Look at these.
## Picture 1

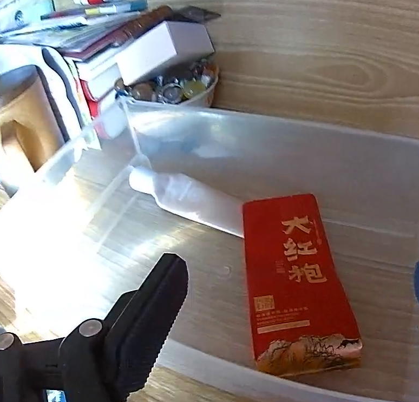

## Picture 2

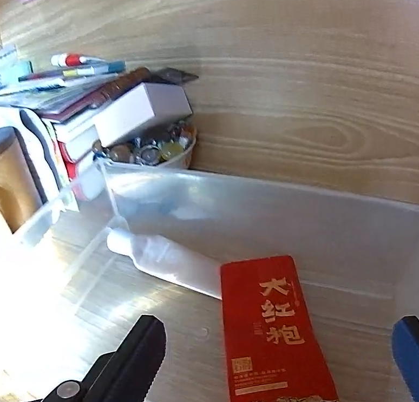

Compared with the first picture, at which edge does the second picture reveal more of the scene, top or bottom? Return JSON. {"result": "top"}
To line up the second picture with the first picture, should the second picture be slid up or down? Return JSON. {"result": "up"}
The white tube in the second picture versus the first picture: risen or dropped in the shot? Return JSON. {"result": "dropped"}
